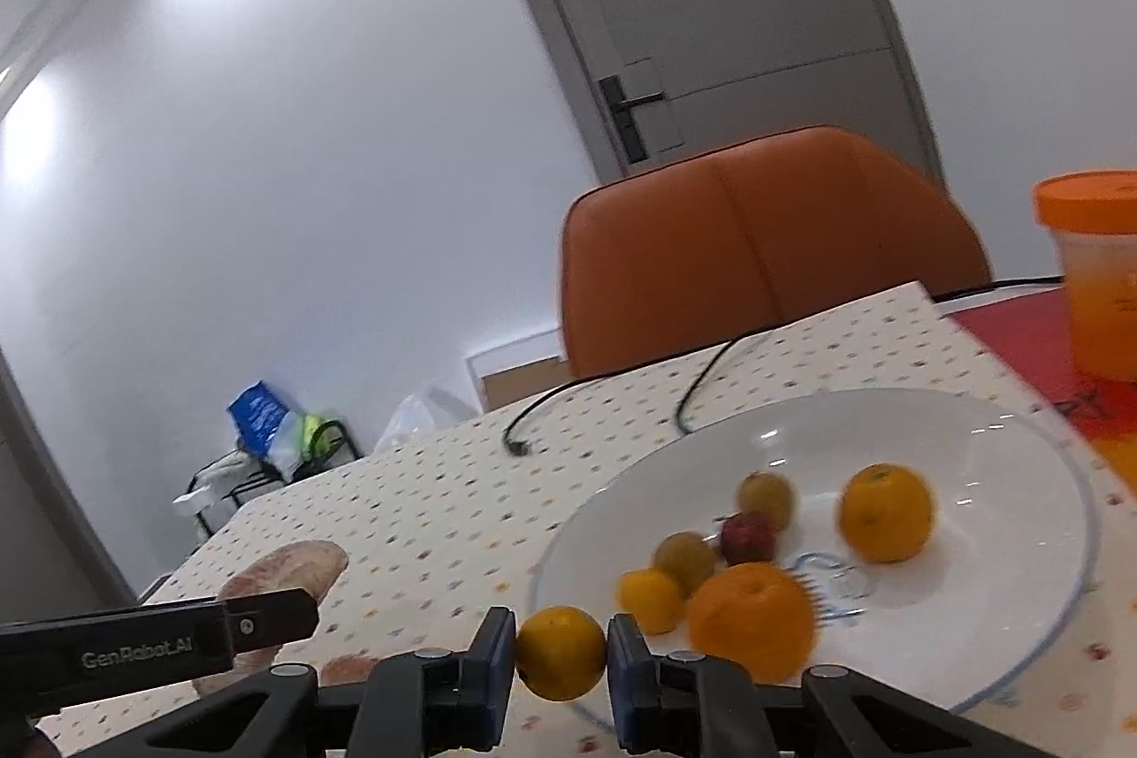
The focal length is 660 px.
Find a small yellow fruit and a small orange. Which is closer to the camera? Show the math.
Small yellow fruit: pixel (559, 655), depth ≈ 12.5 cm
Small orange: pixel (751, 616), depth ≈ 19.1 cm
Depths: 12.5 < 19.1
Closer to the camera: small yellow fruit
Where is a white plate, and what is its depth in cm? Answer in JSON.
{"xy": [952, 619], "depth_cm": 19.2}
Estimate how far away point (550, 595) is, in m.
0.247
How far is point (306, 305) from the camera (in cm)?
187.1
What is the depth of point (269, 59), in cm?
152.1
